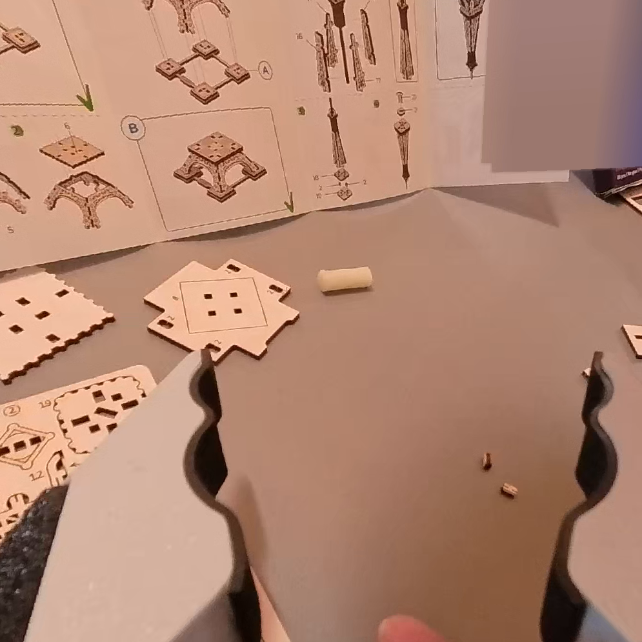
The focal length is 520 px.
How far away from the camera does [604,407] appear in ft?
0.318

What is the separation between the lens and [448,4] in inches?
12.20

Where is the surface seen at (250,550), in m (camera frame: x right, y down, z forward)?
(-0.022, 0.076, 0.167)

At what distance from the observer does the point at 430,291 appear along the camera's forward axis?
0.893ft

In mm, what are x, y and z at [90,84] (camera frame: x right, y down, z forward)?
(-92, -95, 257)

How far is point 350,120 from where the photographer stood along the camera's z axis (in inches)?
12.10

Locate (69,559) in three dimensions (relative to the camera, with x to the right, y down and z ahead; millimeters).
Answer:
(-35, 35, 77)

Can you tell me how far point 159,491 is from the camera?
8.8 cm

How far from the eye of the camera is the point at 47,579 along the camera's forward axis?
74 mm

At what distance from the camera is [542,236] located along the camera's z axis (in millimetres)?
323

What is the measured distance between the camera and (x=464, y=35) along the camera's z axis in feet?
1.021

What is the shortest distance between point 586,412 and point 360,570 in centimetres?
9.3

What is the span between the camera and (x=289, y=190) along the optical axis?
0.299 metres
